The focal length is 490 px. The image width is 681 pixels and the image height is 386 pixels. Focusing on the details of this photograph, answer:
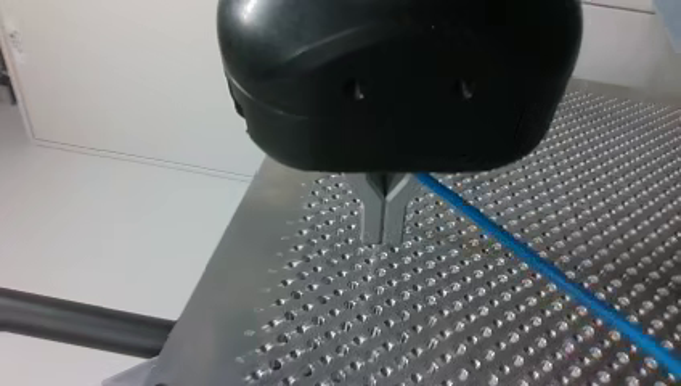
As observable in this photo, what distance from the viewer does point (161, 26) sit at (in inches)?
51.98

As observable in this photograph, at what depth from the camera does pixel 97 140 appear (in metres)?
1.569

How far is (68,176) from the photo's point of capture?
4.893 ft

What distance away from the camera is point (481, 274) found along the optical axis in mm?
409

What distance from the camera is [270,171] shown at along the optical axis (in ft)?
1.593

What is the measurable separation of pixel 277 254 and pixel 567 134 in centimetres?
44.4

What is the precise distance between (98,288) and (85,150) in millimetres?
625

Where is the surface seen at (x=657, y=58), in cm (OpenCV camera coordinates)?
(77.2, -37.0, 121.0)

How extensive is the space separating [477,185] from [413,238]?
0.412 feet

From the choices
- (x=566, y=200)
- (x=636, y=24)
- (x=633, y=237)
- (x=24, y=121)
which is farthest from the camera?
(x=24, y=121)

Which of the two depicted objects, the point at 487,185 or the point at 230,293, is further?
the point at 487,185

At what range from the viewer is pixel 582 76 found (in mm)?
1261

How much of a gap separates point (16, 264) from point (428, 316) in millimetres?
1206

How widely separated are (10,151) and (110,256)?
618 millimetres

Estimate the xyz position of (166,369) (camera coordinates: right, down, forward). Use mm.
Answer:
(-110, 98, 300)

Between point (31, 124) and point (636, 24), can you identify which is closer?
point (636, 24)

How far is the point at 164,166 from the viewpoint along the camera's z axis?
1.594 m

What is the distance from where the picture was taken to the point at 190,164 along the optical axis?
1579mm

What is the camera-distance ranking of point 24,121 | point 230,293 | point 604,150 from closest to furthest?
1. point 230,293
2. point 604,150
3. point 24,121

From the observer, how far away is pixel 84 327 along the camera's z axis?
13.69 inches

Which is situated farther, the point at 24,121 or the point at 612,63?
the point at 24,121

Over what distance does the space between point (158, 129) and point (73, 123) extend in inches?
10.96

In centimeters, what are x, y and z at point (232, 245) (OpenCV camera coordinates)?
(-9.2, 3.0, 39.4)
